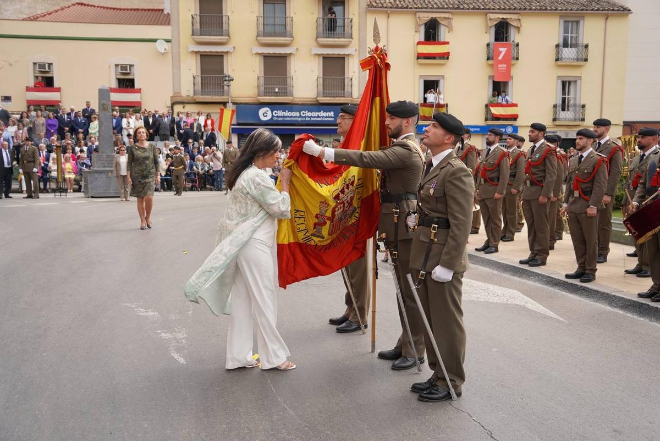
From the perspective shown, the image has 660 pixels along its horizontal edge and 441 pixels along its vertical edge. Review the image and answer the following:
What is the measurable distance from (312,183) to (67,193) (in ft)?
68.6

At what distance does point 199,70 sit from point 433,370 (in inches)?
1357

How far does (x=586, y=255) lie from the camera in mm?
8352

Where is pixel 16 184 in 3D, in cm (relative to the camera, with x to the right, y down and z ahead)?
(-1253, -144, 2377)

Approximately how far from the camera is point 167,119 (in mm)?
29500

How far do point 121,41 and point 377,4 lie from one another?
1532 centimetres

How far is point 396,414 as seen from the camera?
407 centimetres

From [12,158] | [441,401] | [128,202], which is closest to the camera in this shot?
[441,401]

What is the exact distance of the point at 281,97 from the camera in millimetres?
36562

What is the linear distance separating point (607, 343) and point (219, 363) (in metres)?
3.69

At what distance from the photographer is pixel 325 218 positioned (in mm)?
5316

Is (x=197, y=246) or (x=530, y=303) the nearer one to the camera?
(x=530, y=303)

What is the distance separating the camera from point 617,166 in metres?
9.03

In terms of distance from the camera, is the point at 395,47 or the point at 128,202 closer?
the point at 128,202

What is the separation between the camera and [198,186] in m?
27.6

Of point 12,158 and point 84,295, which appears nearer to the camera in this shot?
point 84,295

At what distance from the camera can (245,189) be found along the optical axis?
187 inches

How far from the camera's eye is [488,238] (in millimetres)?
11172

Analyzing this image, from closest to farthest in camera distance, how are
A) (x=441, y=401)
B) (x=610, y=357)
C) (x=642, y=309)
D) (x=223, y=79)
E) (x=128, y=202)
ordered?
(x=441, y=401), (x=610, y=357), (x=642, y=309), (x=128, y=202), (x=223, y=79)

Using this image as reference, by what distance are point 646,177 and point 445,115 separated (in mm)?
5477

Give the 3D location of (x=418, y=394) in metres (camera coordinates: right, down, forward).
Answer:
(0.66, 1.30, 4.43)

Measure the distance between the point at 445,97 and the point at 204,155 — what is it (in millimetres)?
16046

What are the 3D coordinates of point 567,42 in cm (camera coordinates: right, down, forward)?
(1487, -1115, 3728)
